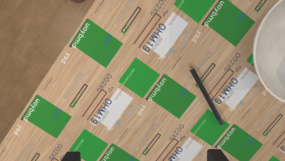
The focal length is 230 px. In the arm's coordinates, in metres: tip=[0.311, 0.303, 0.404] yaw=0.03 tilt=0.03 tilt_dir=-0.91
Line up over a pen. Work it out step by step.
Pen: at (205, 95)
Where the gripper would land: (139, 71)
Gap right in the picture ≈ 0.122 m
Gap up in the picture ≈ -0.046 m
Picture right, in the arm's axes = (cos(yaw), sin(yaw)) = (cos(0.03), sin(0.03)) = (1.000, 0.030)
Picture up, in the arm's axes = (-sin(yaw), cos(yaw)) = (-0.030, 1.000)
Move = gap right × picture right + gap up × picture up = 0.122 × (1.000, 0.030) + (-0.046) × (-0.030, 1.000) = (0.123, -0.042) m
Goal = tip + move = (0.311, 0.303) + (0.123, -0.042) = (0.434, 0.261) m
Length of the move = √(0.123² + (-0.042)²) = 0.130 m
Lined up to begin with (within 0.02 m)? 0.130 ≥ 0.02, so no
